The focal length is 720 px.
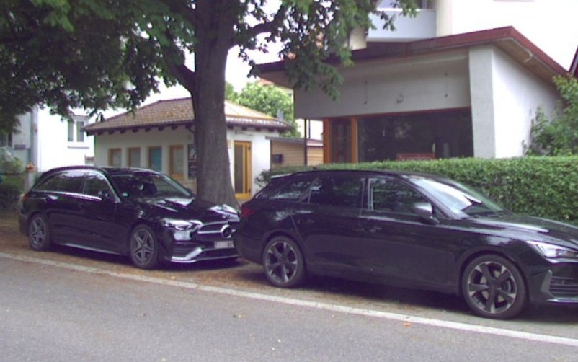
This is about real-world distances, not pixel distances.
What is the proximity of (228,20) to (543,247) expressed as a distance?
26.1ft

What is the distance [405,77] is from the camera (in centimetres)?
1691

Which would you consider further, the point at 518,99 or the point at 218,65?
the point at 518,99

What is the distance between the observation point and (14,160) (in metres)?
29.9

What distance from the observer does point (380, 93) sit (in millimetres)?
17335

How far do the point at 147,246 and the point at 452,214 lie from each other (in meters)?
4.59

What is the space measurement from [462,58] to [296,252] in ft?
27.8

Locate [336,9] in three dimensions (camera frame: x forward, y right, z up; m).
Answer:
(10.66, 0.71, 2.49)

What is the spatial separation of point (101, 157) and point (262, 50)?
1420cm

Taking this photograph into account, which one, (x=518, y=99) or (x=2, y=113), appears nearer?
(x=518, y=99)

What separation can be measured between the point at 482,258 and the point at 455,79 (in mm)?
9550

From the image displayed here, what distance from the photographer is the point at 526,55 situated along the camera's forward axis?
15.9 m

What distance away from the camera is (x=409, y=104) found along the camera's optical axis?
16.8 m

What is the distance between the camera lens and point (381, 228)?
777 centimetres

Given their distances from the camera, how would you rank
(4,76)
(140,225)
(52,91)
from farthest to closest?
(52,91), (4,76), (140,225)

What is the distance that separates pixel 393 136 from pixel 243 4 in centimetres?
1090

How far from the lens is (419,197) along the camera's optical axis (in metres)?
9.29

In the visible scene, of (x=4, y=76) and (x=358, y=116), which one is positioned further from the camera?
(x=4, y=76)

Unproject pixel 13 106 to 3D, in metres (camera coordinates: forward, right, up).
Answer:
(19.34, -7.51, 1.99)

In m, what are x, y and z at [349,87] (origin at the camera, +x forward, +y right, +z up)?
(17.80, 1.49, 2.25)

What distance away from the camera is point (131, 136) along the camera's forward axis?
2686cm

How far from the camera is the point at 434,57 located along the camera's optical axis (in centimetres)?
1595

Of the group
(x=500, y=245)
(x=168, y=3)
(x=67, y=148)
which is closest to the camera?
(x=500, y=245)
